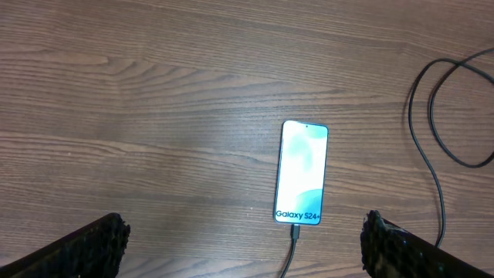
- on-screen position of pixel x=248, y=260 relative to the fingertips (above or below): below
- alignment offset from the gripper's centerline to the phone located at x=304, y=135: right by 91 mm, down by 98 mm
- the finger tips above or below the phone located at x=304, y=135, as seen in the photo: below
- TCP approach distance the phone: 291 mm
